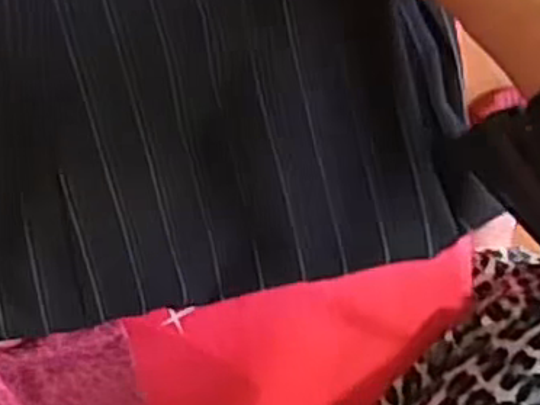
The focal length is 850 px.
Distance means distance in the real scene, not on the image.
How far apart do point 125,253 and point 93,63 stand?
9.9 cm

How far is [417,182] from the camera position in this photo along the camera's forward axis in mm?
462

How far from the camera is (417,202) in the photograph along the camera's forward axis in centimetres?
46.5

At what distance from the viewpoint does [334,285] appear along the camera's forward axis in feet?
1.601

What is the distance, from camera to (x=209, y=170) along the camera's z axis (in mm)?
447

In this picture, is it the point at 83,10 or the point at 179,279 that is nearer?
the point at 83,10

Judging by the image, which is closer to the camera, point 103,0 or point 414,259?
point 103,0

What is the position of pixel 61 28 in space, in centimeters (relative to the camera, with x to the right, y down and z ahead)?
(-10.2, -8.5, 40.4)

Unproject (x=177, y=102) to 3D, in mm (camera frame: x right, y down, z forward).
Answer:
(-47, -51, 432)

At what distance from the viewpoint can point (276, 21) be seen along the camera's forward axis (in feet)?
1.441

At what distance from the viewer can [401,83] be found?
44.7 centimetres

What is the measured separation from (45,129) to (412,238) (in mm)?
202

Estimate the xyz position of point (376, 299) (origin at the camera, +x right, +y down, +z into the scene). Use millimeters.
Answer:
(57, 53, 492)

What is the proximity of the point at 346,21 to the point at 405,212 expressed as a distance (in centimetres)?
10.6

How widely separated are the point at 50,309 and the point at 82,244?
0.040 meters

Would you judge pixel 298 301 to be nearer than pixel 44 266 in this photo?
No

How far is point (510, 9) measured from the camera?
0.353 m

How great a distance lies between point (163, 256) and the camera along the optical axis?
447 mm

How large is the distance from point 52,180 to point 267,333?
6.03 inches

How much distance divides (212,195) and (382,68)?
109mm

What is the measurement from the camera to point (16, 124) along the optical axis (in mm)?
412
